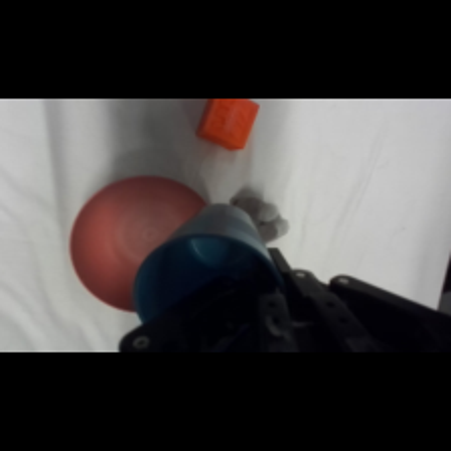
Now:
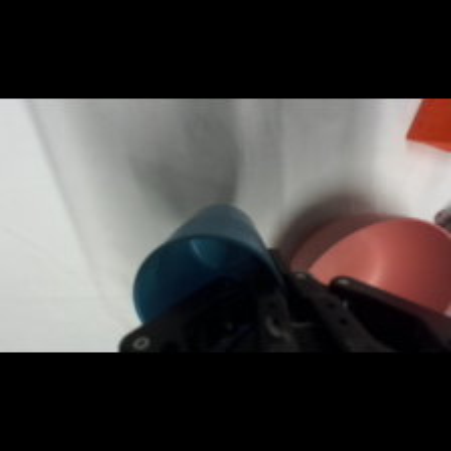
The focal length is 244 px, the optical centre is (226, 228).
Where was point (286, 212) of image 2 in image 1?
[101, 173]
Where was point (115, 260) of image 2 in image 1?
out of view
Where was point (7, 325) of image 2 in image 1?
out of view
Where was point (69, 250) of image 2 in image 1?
out of view
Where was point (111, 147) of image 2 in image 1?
out of view
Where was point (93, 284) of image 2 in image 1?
out of view
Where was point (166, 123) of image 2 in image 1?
out of view
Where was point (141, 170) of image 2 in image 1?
out of view
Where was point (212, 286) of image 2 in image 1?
on the gripper
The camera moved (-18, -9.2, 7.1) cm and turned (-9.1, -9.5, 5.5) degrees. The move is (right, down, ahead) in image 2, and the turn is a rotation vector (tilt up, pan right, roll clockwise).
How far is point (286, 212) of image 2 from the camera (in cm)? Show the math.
Same point in image 1: (101, 173)
Lens distortion: small
Corrected for the turn = (101, 173) rotated by (9.1, 9.5, -5.5) degrees = (138, 146)
Shift in x = 138 − 286 = -148 px
Pixels from centre = 138 − 226 = -88 px
Depth = (focal length × move right − pixels from centre × move ahead) / shift = (244 × (-18) − (-88) × 7.1) / (-148) = (-4392 − (-624.8)) / (-148) = -3767.2 / (-148) = 25.5 cm
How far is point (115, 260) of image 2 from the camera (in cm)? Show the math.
Same point in image 1: out of view, so can't triangulate
Estimated depth ≈ 24.7 cm
